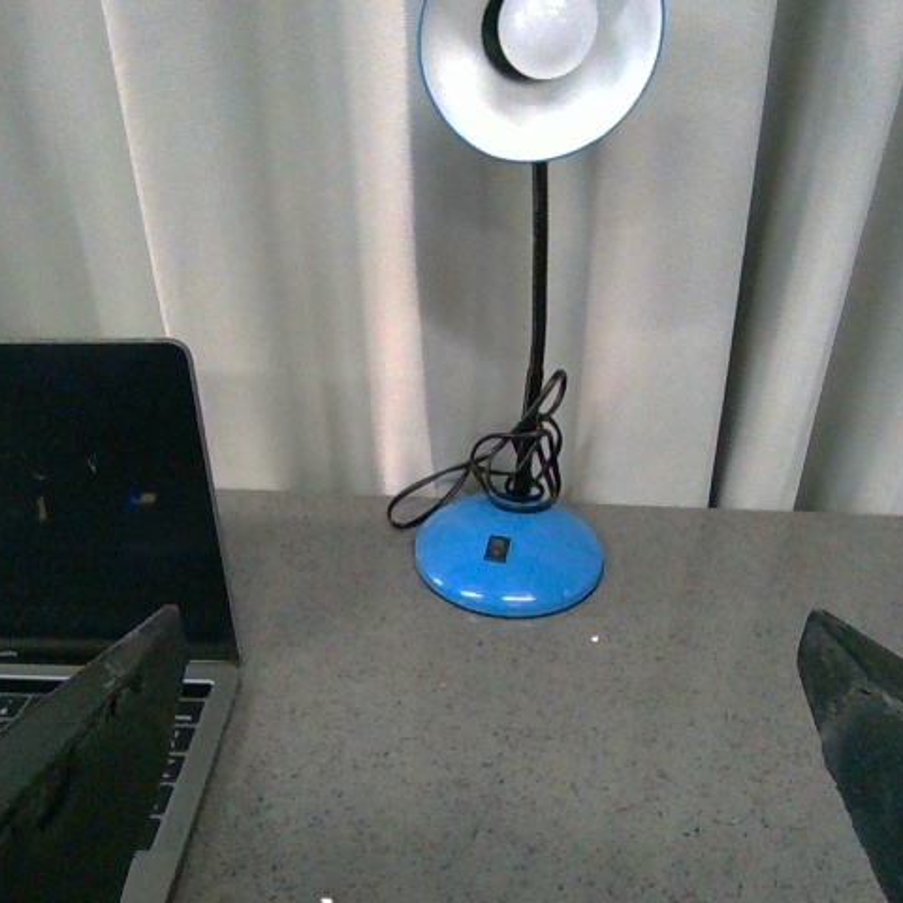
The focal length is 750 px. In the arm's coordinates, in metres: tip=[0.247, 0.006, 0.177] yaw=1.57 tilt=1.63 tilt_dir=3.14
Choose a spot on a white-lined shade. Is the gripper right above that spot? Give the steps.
White-lined shade: pixel (537, 121)
Where the gripper would land: below the image
Gap right in the image ≈ 0.054 m
Gap up in the image ≈ 0.339 m
Image right, in the arm's axes = (cos(yaw), sin(yaw)) = (cos(1.57), sin(1.57)) = (0.001, 1.000)
Image up, in the arm's axes = (-sin(yaw), cos(yaw)) = (-1.000, 0.001)
Move = gap right × image right + gap up × image up = 0.054 × (0.001, 1.000) + 0.339 × (-1.000, 0.001) = (-0.339, 0.054) m
Target = tip + move = (0.247, 0.006) + (-0.339, 0.054) = (-0.092, 0.060) m
Distance to move = √((-0.339)² + 0.054²) = 0.343 m
Lined up (within 0.02 m)? 0.343 ≥ 0.02, so no
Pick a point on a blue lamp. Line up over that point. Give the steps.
Blue lamp: pixel (510, 554)
Where the gripper would land: below the image
Gap right in the image ≈ 0.050 m
Gap up in the image ≈ 0.359 m
Image right, in the arm's axes = (cos(yaw), sin(yaw)) = (cos(1.57), sin(1.57)) = (0.001, 1.000)
Image up, in the arm's axes = (-sin(yaw), cos(yaw)) = (-1.000, 0.001)
Move = gap right × image right + gap up × image up = 0.050 × (0.001, 1.000) + 0.359 × (-1.000, 0.001) = (-0.359, 0.050) m
Target = tip + move = (0.247, 0.006) + (-0.359, 0.050) = (-0.112, 0.056) m
Distance to move = √((-0.359)² + 0.050²) = 0.362 m
Lined up already (within 0.02 m)? 0.362 ≥ 0.02, so no
